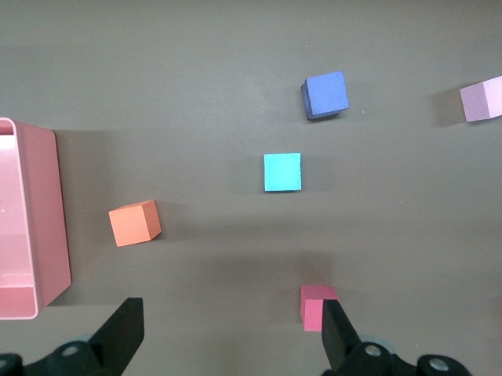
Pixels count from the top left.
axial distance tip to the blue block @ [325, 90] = 13.0 in
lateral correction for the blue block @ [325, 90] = Right
